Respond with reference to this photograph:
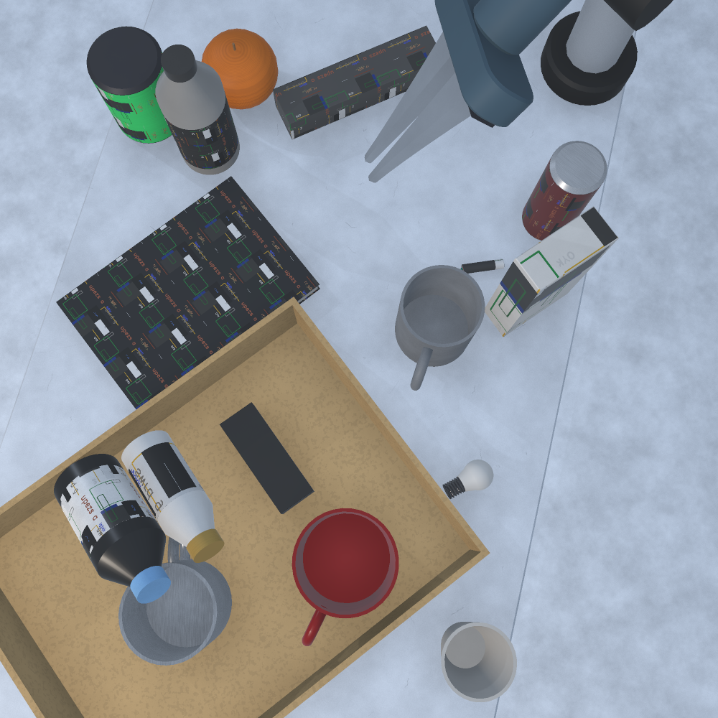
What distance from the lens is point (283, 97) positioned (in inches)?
33.98

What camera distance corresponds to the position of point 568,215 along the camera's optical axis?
79.6 cm

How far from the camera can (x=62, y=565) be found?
0.797m

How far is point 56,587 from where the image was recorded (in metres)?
0.793

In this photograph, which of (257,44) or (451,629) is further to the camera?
(257,44)

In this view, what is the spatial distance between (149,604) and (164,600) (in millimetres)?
14

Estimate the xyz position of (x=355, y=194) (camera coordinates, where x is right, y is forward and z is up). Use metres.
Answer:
(-0.004, 0.881, 0.179)

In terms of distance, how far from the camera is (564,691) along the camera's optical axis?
137.0 centimetres

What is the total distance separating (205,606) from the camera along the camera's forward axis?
787 millimetres

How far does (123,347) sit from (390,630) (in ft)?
1.256

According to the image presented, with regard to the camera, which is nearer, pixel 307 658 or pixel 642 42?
pixel 307 658

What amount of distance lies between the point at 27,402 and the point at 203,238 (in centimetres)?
24.7

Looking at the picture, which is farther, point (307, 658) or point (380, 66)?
point (380, 66)

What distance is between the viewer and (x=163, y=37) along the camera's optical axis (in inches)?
36.10

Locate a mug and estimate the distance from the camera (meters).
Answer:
[344,566], 0.795 meters

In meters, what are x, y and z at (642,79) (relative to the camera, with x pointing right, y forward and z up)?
(0.558, 1.600, 0.550)

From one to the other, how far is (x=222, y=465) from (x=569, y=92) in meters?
0.544

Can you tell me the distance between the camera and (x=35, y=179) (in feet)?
5.077
